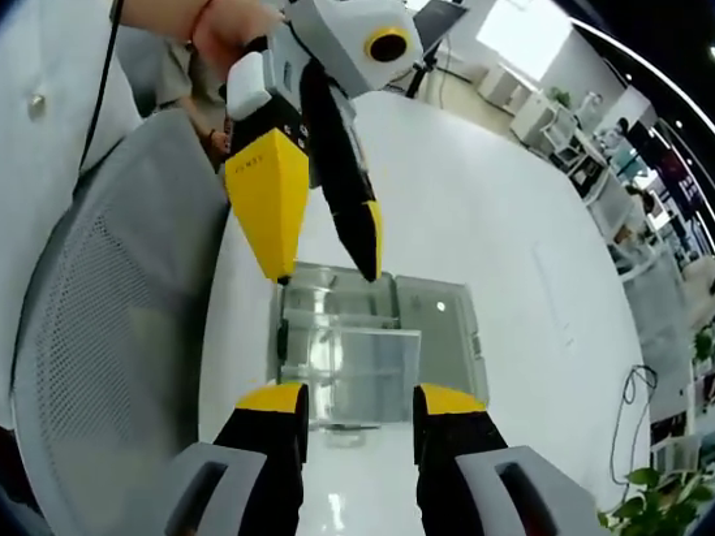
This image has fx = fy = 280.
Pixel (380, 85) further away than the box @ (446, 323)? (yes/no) No.
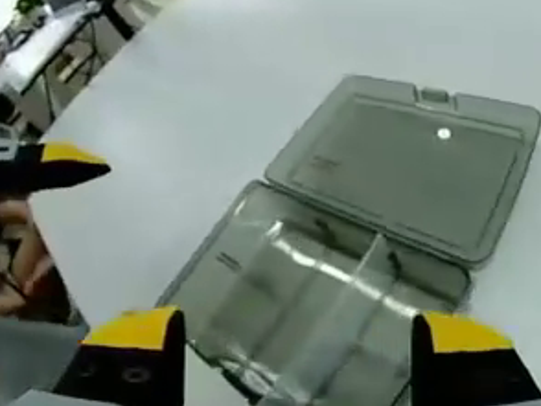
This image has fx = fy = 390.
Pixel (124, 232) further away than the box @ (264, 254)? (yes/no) Yes.
